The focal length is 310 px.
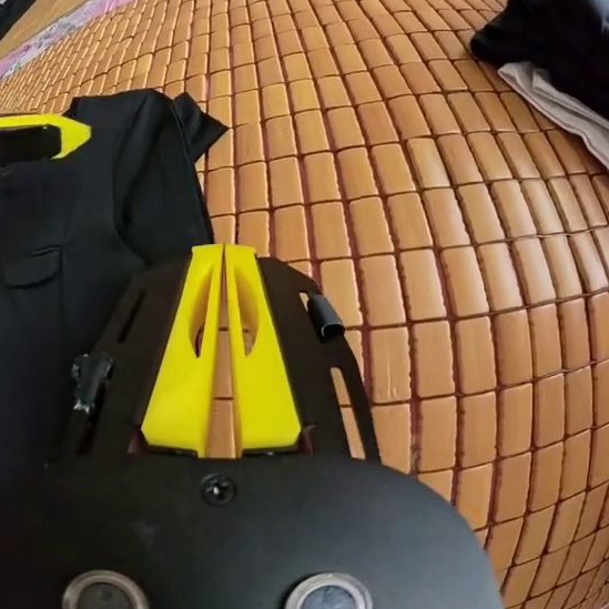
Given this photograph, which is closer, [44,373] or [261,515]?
[261,515]

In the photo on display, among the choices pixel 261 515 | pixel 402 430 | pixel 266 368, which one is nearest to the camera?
pixel 261 515

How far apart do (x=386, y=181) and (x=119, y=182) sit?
7.25 inches

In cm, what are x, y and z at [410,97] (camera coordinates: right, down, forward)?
(7.9, -13.0, 17.4)

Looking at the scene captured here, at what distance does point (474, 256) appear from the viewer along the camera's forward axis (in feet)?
0.495

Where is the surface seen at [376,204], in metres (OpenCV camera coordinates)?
(0.041, -0.052, 0.164)

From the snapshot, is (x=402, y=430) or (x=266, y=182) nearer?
(x=402, y=430)

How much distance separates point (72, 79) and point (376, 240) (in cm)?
40.7

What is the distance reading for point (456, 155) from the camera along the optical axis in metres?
0.162

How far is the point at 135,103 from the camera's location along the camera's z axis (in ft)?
0.648

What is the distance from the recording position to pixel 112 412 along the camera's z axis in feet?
0.188

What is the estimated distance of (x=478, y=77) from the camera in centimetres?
17.0

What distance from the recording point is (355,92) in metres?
0.180

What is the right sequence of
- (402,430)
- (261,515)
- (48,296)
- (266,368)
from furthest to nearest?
(48,296) > (402,430) > (266,368) > (261,515)

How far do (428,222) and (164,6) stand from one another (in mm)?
417

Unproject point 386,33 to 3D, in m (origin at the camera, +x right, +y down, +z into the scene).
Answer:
(0.081, -0.206, 0.187)

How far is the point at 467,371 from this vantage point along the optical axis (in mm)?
142

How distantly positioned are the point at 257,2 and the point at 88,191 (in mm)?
261

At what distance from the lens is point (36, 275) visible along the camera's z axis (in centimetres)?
17.8

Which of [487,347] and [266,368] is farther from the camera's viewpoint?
[487,347]

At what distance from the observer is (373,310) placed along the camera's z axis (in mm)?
152

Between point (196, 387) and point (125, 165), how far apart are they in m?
0.199

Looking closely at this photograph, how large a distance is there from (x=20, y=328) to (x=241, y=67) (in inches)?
10.97
